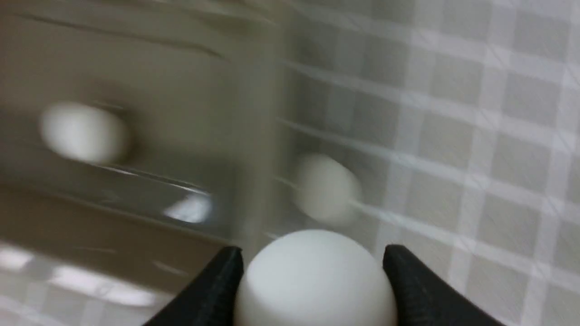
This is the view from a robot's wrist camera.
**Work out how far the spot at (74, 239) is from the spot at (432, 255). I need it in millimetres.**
About 263mm.

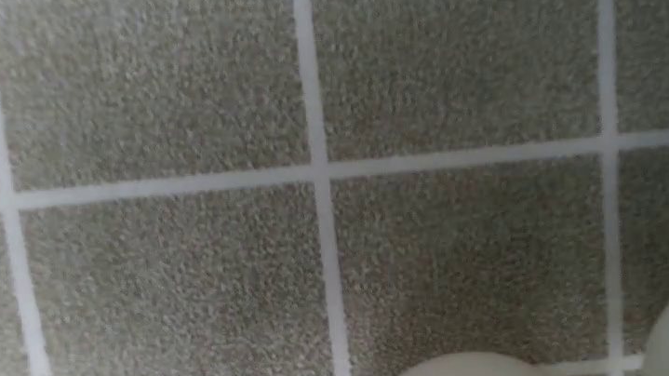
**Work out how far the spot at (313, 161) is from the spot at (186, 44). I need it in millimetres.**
About 26mm.

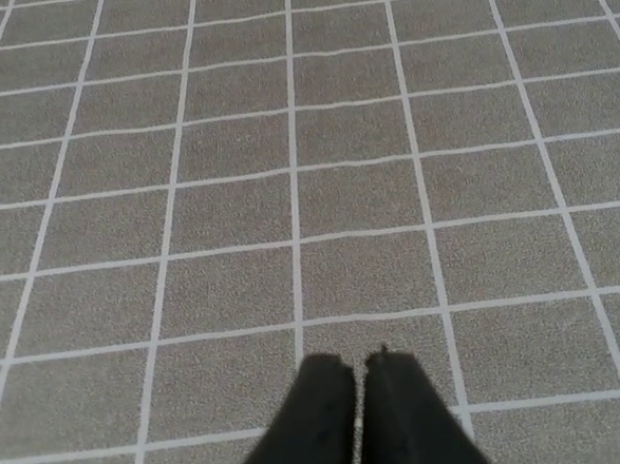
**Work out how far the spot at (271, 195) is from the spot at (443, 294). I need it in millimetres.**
About 79mm.

